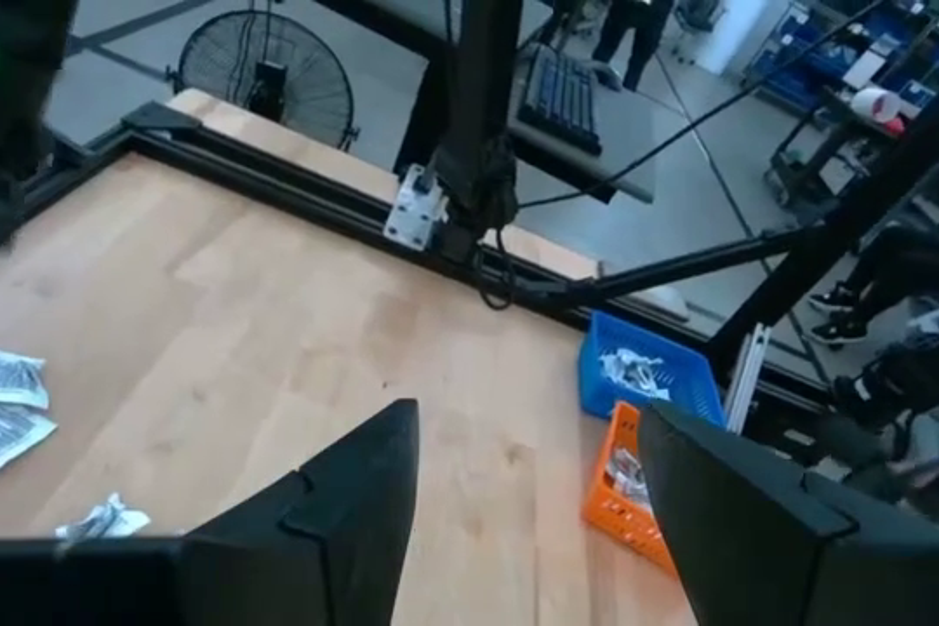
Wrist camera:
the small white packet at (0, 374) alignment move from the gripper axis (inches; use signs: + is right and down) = -13, 4
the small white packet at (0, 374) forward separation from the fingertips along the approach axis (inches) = 9
